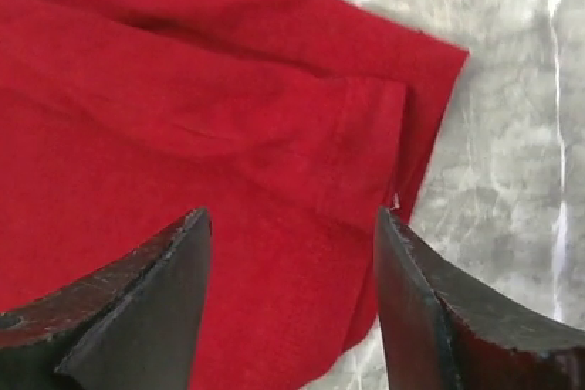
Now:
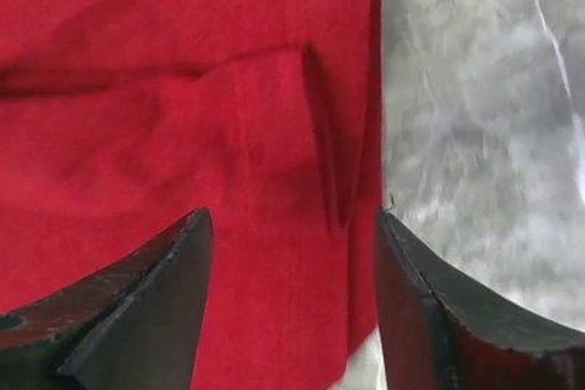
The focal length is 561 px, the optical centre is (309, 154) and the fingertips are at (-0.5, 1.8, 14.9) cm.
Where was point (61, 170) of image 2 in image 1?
[187, 105]
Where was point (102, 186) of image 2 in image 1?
[215, 128]
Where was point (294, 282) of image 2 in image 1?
[321, 268]
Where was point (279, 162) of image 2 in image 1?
[359, 156]
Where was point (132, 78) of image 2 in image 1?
[268, 59]
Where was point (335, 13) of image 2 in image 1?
[433, 69]
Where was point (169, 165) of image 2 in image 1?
[274, 130]
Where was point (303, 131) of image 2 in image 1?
[387, 139]
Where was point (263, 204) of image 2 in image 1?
[335, 185]
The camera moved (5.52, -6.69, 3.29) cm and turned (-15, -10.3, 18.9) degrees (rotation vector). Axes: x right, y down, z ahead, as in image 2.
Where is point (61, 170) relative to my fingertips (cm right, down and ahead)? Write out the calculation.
In image 1: (187, 105)
Lens distortion: small
Without the rotation = (187, 105) rotated by (15, 10.3, -18.9) degrees = (251, -17)
Parallax in x = 251 - 61 = 190 px
Pixels from centre = 251 - 309 = -58 px
Depth = (focal length * move right - pixels from centre * move ahead) / parallax = (561 * 5.52 - (-58) * 3.29) / 190 = (3096.72 - (-190.82)) / 190 = 3287.54 / 190 = 17.3 cm
Right of the camera = (x - centre x) * depth / focal length = (61 - 309) * 17.3 / 561 = -7.6 cm
Down from the camera = (y - centre y) * depth / focal length = (170 - 154) * 17.3 / 561 = 0.5 cm
From the fingertips = (right, down, depth) - fingertips = (-7.6, 0.5, 17.3) - (-0.5, 1.8, 14.9) = (-7.1, -1.3, 2.4) cm
Would closing now pinch that exact spot? no
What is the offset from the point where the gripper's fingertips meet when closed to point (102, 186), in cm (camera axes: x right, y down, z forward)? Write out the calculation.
In image 1: (215, 128)
Lens distortion: small
Without the rotation = (215, 128) rotated by (15, 10.3, -18.9) degrees = (286, -4)
Parallax in y = -4 - 186 = -190 px
Pixels from centre = -4 - 154 = -158 px
Depth = (focal length * move down - pixels from centre * move ahead) / parallax = (561 * (-6.69) - (-158) * 3.29) / (-190) = (-3753.09 - (-519.82)) / (-190) = -3233.27 / (-190) = 17.0 cm
Right of the camera = (x - centre x) * depth / focal length = (102 - 309) * 17.0 / 561 = -6.3 cm
Down from the camera = (y - centre y) * depth / focal length = (186 - 154) * 17.0 / 561 = 1.0 cm
From the fingertips = (right, down, depth) - fingertips = (-6.3, 1.0, 17.0) - (-0.5, 1.8, 14.9) = (-5.8, -0.8, 2.1) cm
Would closing now pinch that exact spot? no
